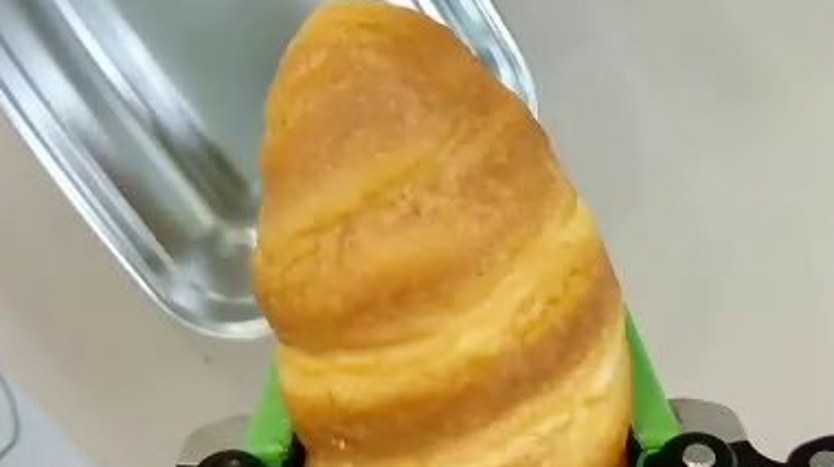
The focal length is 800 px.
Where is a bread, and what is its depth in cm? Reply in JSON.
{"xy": [437, 290], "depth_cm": 9.6}
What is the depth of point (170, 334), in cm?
28.8
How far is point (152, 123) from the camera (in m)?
0.26
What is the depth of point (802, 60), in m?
0.28
